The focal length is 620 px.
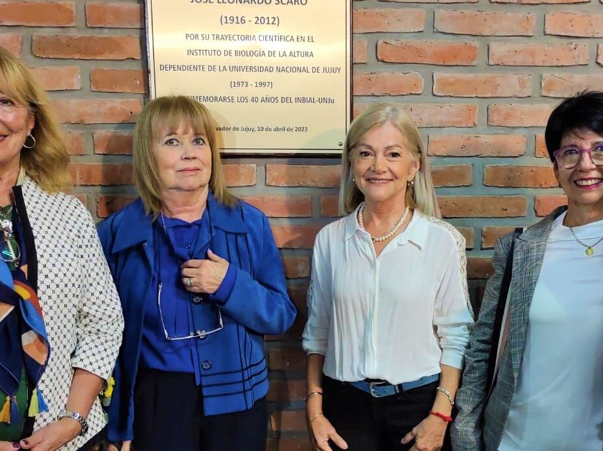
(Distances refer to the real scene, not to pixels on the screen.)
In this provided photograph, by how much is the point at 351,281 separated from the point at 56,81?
1.06 meters

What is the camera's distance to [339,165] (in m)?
1.99

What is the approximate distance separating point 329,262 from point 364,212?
6.8 inches

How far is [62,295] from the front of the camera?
1.49m

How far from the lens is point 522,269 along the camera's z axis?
1508mm

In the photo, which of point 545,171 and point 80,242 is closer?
point 80,242

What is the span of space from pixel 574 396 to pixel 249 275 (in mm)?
896

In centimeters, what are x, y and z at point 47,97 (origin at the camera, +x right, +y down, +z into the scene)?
(-61, -31, 163)

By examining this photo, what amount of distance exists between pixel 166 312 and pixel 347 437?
1.96 ft

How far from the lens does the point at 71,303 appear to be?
152cm

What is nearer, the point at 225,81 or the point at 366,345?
the point at 366,345

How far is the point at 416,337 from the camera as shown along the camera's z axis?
1621 millimetres

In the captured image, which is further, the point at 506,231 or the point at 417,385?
the point at 506,231

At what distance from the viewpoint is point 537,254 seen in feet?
4.89

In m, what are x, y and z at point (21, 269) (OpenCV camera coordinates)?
(-0.62, 0.10, 1.45)

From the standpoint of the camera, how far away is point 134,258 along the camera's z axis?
1.72m

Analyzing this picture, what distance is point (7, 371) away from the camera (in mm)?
1393

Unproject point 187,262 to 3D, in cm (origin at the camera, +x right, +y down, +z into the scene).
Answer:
(-30, 10, 167)

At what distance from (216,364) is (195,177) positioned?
19.8 inches

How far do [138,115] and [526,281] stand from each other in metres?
1.23

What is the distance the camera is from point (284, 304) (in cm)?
173
